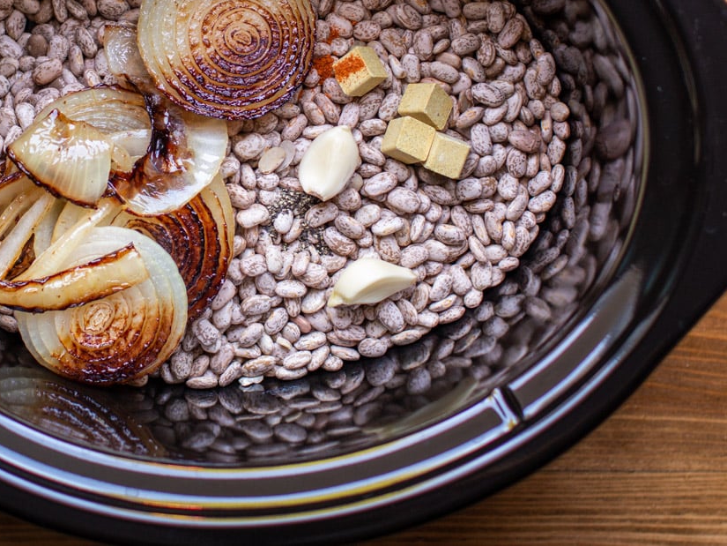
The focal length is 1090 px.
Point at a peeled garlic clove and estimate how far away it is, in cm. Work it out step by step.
Position in the image: (369, 282)
Endpoints: (330, 292), (413, 272)
Apparent size = √((413 - 330)² + (292 - 272)²) = 85 px
Actual size ≈ 3.3 cm
Depth = focal length × actual size / apparent size = 1090 × 3.3 / 85 = 42.3 cm
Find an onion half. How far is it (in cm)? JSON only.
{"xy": [226, 29], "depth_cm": 42.0}
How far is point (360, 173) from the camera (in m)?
0.43
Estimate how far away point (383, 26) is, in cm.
44.0
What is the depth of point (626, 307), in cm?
36.1
